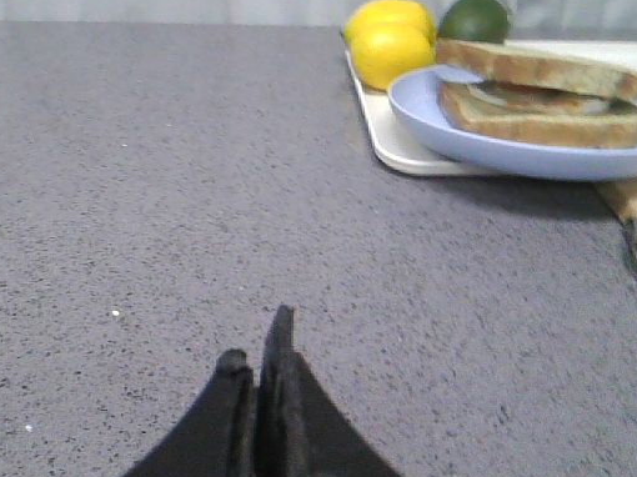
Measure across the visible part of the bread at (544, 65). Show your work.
Real size: about 2.2 cm
Edge pixels: (541, 86), (546, 53)
Size in pixels = sqrt((546 - 541)^2 + (86 - 53)^2) = 33 px
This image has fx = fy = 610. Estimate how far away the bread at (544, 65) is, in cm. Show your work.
Distance = focal length * real size / size in pixels = 610 * 2.2 / 33 = 40.7 cm
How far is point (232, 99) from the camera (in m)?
0.572
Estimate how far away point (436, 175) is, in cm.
45.4
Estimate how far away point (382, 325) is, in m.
0.330
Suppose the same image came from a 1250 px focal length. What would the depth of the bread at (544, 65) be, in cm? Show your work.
Distance = focal length * real size / size in pixels = 1250 * 2.2 / 33 = 83.3 cm
